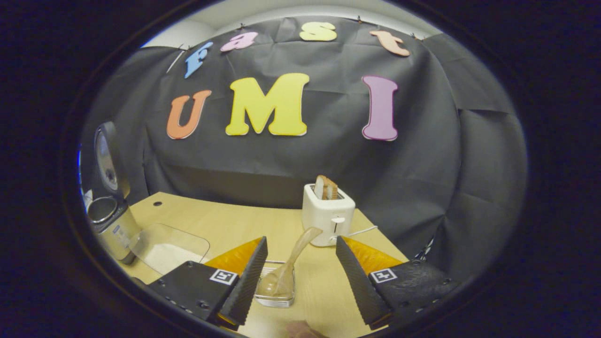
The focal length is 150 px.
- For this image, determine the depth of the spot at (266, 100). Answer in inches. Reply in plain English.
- Along the camera's viewing axis, the spot at (266, 100) is 21.2 inches out.
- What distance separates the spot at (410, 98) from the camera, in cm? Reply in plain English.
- The distance between the lens and the spot at (410, 98) is 41.4 centimeters.
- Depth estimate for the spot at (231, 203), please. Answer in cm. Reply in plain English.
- From the viewpoint of this photo, the spot at (231, 203) is 69.1 centimeters away.
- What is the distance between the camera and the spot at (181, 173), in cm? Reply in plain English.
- The z-distance from the camera to the spot at (181, 173) is 67.4 centimeters.
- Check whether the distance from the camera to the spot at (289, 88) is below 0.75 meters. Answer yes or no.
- Yes.
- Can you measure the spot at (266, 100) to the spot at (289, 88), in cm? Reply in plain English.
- The segment joining the spot at (266, 100) and the spot at (289, 88) has a length of 11.2 centimeters.
